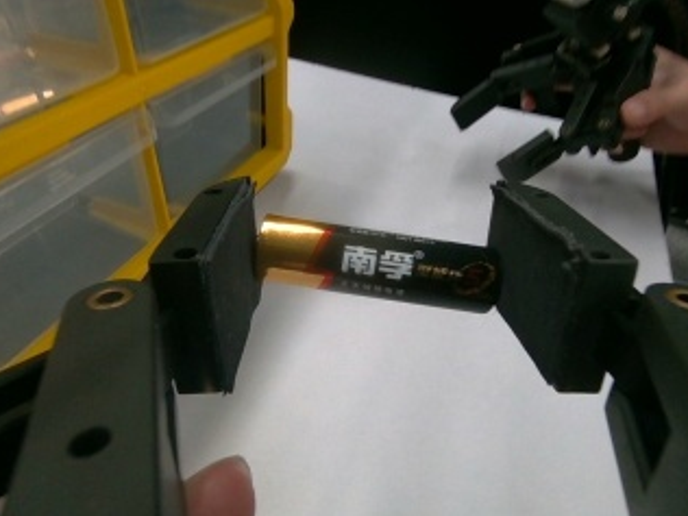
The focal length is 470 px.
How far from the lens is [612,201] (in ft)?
1.299

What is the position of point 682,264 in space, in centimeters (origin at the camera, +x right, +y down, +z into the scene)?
(110.3, 2.1, 152.3)

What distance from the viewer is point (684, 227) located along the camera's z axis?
166.9 cm

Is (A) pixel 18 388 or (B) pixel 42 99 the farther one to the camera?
(B) pixel 42 99

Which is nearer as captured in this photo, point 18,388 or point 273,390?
point 18,388

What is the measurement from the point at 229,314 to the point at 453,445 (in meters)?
0.171

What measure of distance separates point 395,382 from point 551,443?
8.1 centimetres

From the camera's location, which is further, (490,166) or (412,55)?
(412,55)

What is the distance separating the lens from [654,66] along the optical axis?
1.037ft

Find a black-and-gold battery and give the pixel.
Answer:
(379, 262)

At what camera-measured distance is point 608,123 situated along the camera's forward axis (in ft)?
1.006

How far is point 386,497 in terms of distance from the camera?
20.2 centimetres

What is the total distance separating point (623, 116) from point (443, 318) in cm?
18.6

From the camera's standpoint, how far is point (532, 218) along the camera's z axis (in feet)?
0.298

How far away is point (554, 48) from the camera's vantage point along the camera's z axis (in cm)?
36.7

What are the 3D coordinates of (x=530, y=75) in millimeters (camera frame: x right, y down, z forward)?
(145, -143, 367)

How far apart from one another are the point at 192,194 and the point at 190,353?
0.235 meters

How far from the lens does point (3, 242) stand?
0.187 m
